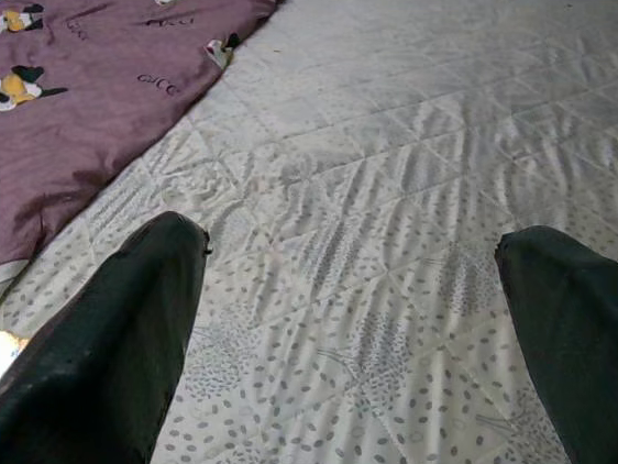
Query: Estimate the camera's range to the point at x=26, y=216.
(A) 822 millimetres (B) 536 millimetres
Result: B
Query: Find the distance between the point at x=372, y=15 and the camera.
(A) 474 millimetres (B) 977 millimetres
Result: B
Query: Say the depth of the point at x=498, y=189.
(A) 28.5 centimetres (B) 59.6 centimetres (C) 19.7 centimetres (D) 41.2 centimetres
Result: B
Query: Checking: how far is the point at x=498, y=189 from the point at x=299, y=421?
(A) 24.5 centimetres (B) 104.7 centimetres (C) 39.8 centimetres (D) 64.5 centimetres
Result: C
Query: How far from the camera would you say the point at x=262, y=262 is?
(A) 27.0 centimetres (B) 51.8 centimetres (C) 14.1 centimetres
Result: B
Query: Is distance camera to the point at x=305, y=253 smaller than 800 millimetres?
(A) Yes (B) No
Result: A
